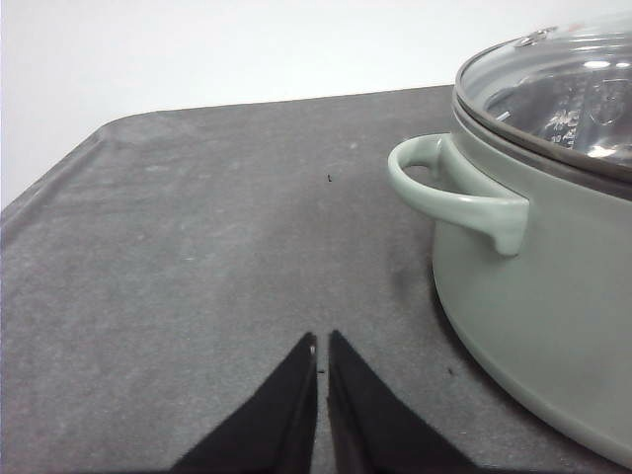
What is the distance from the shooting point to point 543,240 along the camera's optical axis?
165 millimetres

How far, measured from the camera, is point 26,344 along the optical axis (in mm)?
307

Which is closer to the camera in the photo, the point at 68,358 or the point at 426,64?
the point at 68,358

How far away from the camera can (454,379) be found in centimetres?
25.2

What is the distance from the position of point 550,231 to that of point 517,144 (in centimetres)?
3.4

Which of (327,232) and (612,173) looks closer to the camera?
(612,173)

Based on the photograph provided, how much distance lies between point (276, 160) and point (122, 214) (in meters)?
0.180

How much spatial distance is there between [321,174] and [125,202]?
20.8cm

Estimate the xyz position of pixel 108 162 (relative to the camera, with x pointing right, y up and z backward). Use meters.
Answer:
(-0.282, 0.094, -0.576)

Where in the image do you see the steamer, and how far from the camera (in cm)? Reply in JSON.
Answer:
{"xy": [542, 296], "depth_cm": 17.4}

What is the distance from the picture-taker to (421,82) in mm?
706

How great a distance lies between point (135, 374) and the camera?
277 millimetres

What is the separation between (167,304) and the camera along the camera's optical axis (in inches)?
12.95

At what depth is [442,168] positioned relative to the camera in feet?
0.719

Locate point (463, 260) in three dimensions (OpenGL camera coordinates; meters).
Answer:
(0.065, -0.012, -0.217)

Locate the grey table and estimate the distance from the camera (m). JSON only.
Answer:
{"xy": [197, 246], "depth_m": 0.391}

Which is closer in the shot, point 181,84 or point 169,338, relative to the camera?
point 169,338

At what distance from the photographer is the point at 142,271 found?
0.367 m

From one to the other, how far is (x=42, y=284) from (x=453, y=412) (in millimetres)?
326
